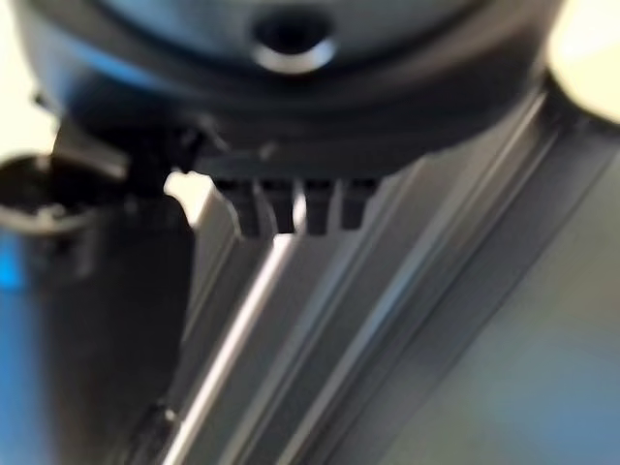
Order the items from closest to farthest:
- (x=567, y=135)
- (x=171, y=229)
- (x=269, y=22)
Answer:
(x=269, y=22), (x=171, y=229), (x=567, y=135)

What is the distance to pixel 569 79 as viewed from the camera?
0.622 ft

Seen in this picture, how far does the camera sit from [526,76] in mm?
52

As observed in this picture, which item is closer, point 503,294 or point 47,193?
point 47,193

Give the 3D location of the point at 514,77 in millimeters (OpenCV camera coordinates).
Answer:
(36, -29, 51)

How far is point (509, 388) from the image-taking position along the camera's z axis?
0.770 feet

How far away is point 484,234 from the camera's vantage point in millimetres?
215

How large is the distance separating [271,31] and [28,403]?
7.8 cm

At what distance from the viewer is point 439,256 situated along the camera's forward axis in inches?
8.83

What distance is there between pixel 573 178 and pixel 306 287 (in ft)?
0.676

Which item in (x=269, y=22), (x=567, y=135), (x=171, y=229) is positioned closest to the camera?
(x=269, y=22)

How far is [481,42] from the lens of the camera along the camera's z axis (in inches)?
1.80

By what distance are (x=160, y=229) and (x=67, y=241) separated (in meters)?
0.016

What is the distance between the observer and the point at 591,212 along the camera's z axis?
20.0 cm

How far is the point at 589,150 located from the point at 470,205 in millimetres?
80

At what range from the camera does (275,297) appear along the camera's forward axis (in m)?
0.256

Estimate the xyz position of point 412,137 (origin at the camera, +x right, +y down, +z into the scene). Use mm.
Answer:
(20, -20, 56)

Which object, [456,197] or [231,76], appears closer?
[231,76]

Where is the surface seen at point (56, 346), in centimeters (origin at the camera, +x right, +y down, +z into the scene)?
(-4.5, 1.8, 5.2)

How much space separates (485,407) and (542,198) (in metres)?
0.172

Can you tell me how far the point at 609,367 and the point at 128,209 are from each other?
1.058ft

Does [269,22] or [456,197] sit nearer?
[269,22]

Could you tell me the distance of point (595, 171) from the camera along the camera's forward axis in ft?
0.639
